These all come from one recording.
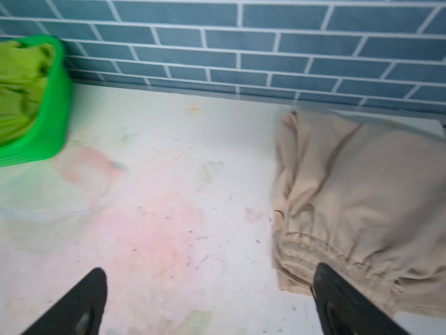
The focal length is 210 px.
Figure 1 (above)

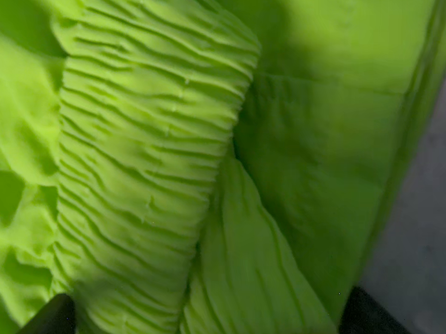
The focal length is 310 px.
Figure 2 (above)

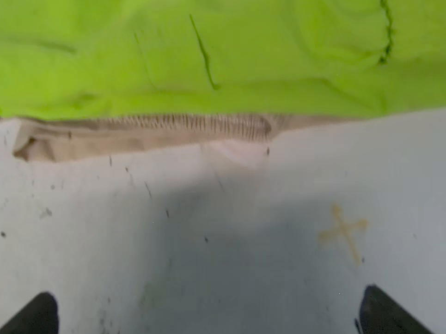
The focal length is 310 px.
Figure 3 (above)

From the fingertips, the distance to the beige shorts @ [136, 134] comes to 92 mm.
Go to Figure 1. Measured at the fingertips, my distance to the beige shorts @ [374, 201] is 302 mm.
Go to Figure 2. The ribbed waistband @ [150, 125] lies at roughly 79 mm from the camera.
